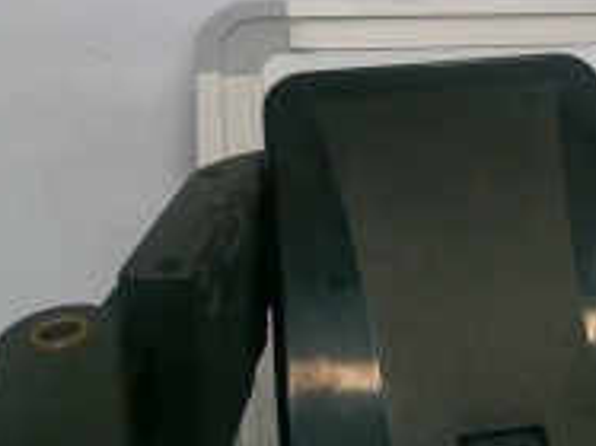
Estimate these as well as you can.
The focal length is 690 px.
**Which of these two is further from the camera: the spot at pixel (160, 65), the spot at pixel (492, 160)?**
spot at pixel (160, 65)

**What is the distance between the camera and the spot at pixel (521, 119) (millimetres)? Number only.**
86

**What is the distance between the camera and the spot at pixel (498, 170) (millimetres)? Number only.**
83

